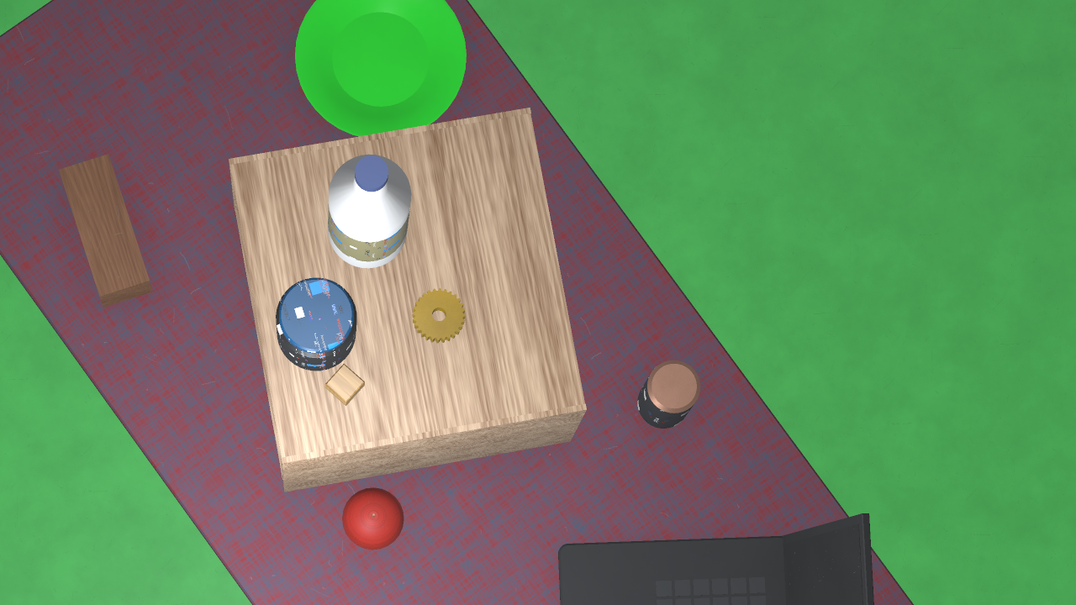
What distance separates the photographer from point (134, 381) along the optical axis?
4.17m

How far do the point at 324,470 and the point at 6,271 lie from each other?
0.99 metres

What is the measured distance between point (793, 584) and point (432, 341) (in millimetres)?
485

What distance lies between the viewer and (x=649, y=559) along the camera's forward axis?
416.1cm

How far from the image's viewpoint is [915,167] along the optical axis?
196.25 inches

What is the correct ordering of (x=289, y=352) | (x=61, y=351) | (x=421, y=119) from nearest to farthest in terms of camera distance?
1. (x=289, y=352)
2. (x=421, y=119)
3. (x=61, y=351)

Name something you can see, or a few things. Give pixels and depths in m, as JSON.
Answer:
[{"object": "block", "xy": [105, 230], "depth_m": 4.121}]

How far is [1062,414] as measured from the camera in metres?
4.95

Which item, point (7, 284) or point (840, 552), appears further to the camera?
point (7, 284)

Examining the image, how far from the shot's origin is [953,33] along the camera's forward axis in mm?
5013

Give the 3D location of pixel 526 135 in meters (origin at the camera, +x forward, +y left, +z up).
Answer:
(3.971, 0.011, 0.161)

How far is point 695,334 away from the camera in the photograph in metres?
4.21

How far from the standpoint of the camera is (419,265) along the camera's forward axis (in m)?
3.95

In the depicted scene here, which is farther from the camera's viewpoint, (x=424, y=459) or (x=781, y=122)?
(x=781, y=122)

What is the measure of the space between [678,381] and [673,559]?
0.674ft

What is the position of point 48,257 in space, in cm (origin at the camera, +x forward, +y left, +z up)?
(418.7, 50.0, 4.6)

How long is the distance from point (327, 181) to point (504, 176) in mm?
171

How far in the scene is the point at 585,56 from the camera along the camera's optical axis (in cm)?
498.4
